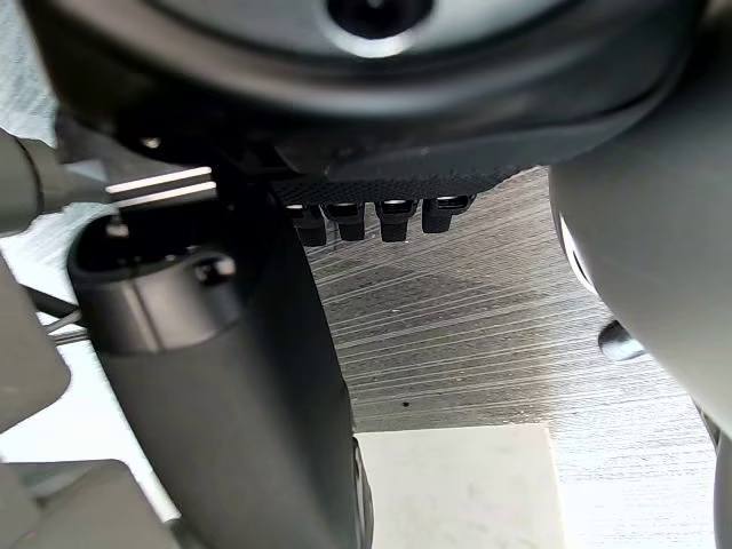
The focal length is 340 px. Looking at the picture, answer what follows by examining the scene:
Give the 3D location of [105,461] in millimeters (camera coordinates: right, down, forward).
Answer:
(-76, 52, 98)

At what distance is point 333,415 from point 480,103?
70 millimetres

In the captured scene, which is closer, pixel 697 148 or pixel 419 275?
pixel 697 148

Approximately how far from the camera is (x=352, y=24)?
0.04 m

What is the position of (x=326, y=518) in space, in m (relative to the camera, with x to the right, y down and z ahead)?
(-0.010, 0.053, 0.076)

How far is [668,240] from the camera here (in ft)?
0.27

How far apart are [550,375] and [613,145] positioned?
0.62 metres

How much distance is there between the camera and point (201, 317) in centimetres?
5.9

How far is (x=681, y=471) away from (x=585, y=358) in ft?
0.96

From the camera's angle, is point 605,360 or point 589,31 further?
point 605,360

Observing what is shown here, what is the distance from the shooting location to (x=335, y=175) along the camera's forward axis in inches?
2.67

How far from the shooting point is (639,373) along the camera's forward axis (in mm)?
569

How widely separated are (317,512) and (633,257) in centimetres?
10.2

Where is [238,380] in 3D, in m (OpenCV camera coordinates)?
(-0.026, 0.019, 0.066)

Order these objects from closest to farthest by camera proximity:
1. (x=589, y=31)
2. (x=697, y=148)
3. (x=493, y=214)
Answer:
(x=589, y=31), (x=697, y=148), (x=493, y=214)

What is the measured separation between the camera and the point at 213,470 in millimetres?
73

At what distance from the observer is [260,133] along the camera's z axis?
5.6 cm

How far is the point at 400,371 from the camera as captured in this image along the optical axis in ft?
2.30

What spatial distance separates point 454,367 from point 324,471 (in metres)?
0.63

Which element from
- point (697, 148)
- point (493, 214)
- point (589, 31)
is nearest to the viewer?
point (589, 31)

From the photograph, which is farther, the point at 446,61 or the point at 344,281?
the point at 344,281

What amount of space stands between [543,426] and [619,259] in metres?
0.68

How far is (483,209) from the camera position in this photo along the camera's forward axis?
1.732 ft
